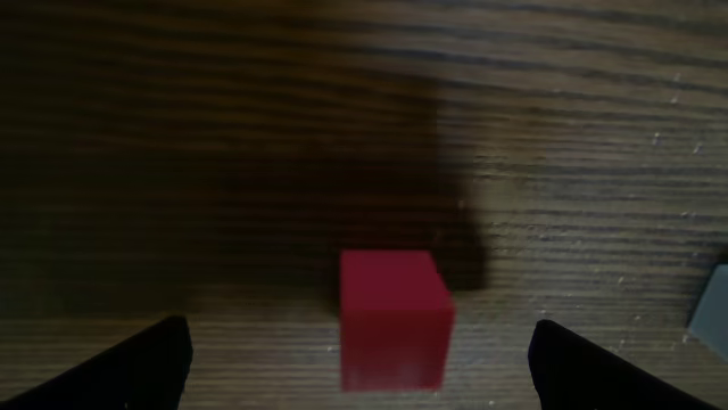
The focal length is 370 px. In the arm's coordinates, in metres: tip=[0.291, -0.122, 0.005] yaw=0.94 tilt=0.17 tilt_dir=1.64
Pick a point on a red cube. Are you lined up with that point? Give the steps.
Red cube: pixel (395, 319)
Where the gripper would land: (356, 342)
Gap right in the image ≈ 0.009 m
Gap up in the image ≈ 0.014 m
Image right, in the arm's axes = (cos(yaw), sin(yaw)) = (cos(0.94), sin(0.94)) = (0.590, 0.808)
Image up, in the arm's axes = (-sin(yaw), cos(yaw)) = (-0.808, 0.590)
Move = gap right × image right + gap up × image up = 0.009 × (0.590, 0.808) + 0.014 × (-0.808, 0.590) = (-0.006, 0.016) m
Target = tip + move = (0.291, -0.122) + (-0.006, 0.016) = (0.285, -0.106) m
Distance to move = √((-0.006)² + 0.016²) = 0.017 m
Lined up (within 0.02 m)? 0.017 < 0.02, so yes
